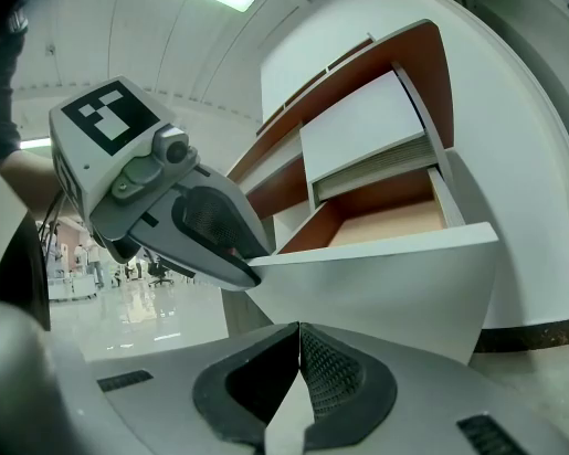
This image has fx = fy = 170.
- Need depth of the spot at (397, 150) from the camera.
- 7.5 in
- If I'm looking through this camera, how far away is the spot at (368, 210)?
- 11.2 in
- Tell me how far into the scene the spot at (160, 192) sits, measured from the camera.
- 4.3 in
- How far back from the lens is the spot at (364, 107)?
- 8.1 in
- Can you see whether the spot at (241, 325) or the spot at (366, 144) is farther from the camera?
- The spot at (241, 325)
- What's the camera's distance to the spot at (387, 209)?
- 10.1 in
